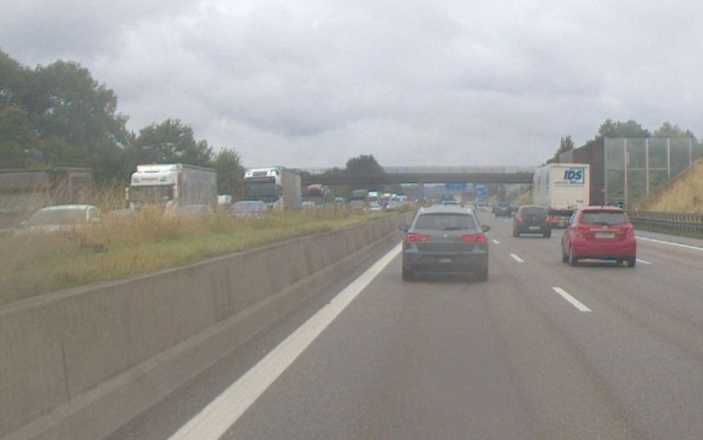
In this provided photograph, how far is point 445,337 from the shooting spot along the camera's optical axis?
16723mm

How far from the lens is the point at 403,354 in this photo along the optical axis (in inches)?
580

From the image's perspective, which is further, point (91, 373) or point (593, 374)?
point (593, 374)

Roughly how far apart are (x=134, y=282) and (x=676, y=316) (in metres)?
10.7

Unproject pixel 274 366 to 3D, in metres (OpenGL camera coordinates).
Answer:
(-0.70, -1.30, -13.66)

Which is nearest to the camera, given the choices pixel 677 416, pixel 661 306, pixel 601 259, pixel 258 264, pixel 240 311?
pixel 677 416

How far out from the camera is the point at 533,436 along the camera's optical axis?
9.49 metres

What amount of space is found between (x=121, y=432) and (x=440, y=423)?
217 centimetres

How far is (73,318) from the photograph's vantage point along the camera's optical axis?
9180 mm

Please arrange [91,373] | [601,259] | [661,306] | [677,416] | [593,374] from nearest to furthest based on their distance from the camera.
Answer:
[91,373] < [677,416] < [593,374] < [661,306] < [601,259]

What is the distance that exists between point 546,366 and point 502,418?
3.51m

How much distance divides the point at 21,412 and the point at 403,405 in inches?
148

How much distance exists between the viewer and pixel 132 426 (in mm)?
10026

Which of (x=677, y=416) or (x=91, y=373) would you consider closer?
(x=91, y=373)

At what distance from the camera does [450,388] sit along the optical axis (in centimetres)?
1207

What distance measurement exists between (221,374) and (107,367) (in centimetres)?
324

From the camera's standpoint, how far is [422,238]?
2721 cm

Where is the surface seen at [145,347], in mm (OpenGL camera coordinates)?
(-1534, -904, -11053)

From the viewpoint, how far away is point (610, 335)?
1694cm

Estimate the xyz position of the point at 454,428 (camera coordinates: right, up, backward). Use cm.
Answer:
(70, -136, -989)

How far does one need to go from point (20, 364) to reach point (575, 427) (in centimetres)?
385

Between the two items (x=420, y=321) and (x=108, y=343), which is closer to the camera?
(x=108, y=343)

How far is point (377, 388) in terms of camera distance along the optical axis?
12154 millimetres
